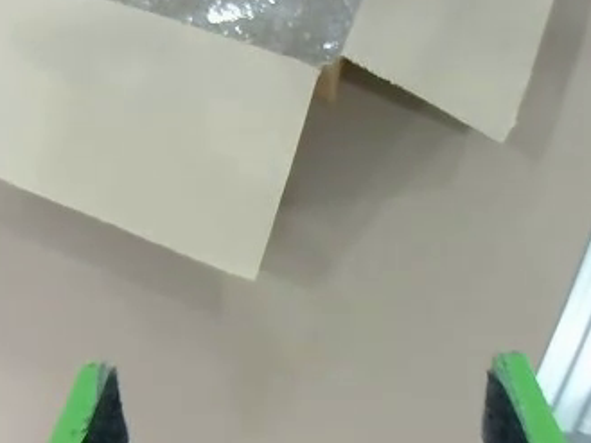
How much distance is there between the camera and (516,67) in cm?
34.5

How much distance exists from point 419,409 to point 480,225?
0.125 m

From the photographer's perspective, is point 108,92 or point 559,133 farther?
point 559,133

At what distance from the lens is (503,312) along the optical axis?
1.309 ft

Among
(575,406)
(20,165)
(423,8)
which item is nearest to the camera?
(423,8)

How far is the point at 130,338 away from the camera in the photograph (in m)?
0.419

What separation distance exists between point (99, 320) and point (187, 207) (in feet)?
0.406

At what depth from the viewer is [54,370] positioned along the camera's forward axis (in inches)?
16.68

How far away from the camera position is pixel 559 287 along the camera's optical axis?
0.396m

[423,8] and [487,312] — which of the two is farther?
[487,312]

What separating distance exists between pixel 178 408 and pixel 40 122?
0.670 feet

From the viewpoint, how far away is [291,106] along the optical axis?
313mm

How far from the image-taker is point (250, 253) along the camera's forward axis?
14.00 inches

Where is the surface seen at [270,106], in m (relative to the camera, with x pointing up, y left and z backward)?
(0.056, 0.012, -0.315)

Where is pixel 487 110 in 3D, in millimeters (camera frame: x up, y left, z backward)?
(60, -105, -340)

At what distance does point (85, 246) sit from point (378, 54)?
0.236 metres

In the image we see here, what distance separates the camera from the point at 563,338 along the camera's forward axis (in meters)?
0.533

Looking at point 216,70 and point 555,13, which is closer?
point 216,70

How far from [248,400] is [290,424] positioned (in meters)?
0.031

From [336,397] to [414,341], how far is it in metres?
0.061

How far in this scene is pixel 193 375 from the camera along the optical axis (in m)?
0.416

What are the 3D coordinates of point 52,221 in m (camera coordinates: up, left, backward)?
(-0.001, 0.164, -0.420)

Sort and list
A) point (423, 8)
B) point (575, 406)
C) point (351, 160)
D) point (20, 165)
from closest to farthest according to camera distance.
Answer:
point (423, 8) < point (20, 165) < point (351, 160) < point (575, 406)
